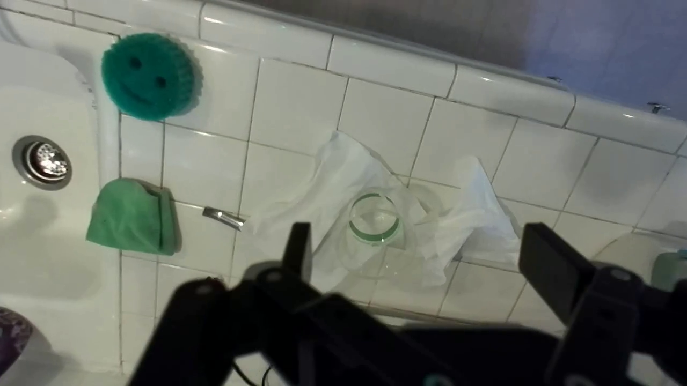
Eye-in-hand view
Question: Should a planner that only sees the right half of the picture be able to grasp the green cloth located at <132, 225>?
Answer: no

Question: After exchanging the two side halves of this picture, would the left half contain the green cloth located at <132, 225>?
Answer: no

